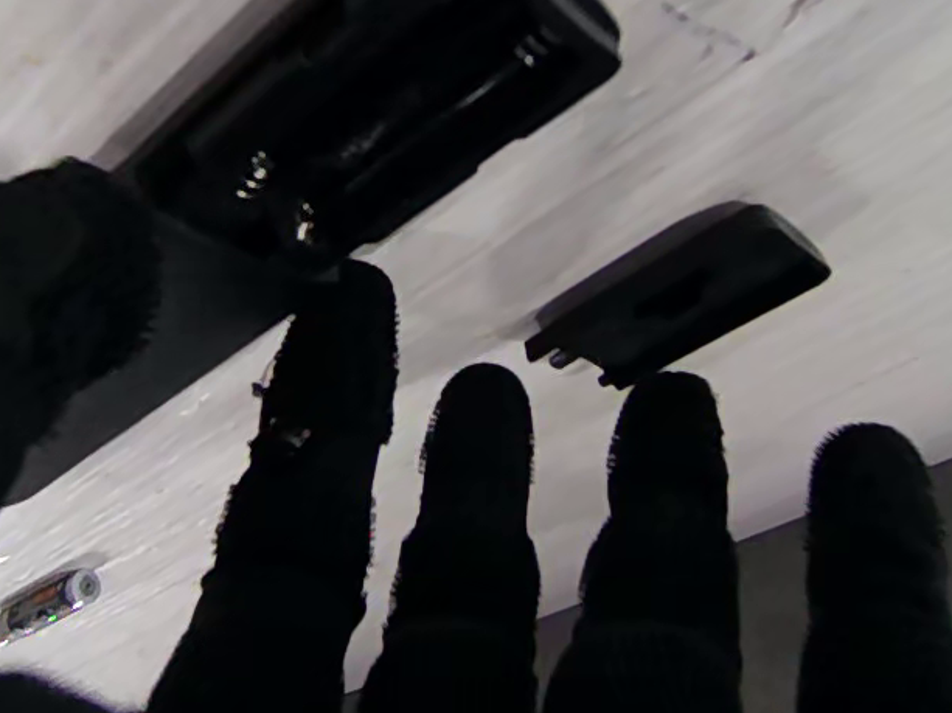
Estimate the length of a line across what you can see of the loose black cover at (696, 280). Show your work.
Actual size ≈ 6.0 cm
Opposite edges: (547, 360), (796, 228)
Size in the image = sqrt((796 - 547)^2 + (360 - 228)^2) = 282 px
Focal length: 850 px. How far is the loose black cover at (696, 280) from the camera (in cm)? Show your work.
Distance from the camera = focal length * actual size / size in the image = 850 * 6.0 / 282 = 18.1 cm
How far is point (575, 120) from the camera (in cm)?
13.1
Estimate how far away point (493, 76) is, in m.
0.105
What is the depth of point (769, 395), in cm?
25.5
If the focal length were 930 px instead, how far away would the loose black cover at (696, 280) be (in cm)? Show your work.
Distance from the camera = focal length * actual size / size in the image = 930 * 6.0 / 282 = 19.8 cm
